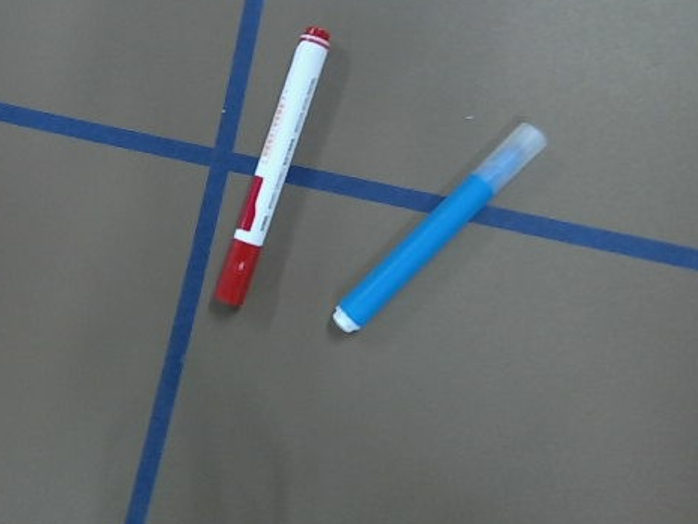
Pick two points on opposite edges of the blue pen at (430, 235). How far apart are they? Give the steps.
Physical span ≈ 13.2 cm
Opposite edges: (339, 326), (538, 129)
Span in the image = √((538 - 339)² + (326 - 129)²) = 280 px
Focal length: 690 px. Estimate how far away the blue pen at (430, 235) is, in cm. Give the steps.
Distance from the camera = focal length · physical span / span in the image = 690 · 13.2 / 280 = 32.5 cm
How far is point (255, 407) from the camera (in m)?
0.330
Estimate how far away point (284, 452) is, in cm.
32.6
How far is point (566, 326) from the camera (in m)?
0.320
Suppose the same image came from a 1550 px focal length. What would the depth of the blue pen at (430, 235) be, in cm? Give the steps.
Distance from the camera = focal length · physical span / span in the image = 1550 · 13.2 / 280 = 73.1 cm
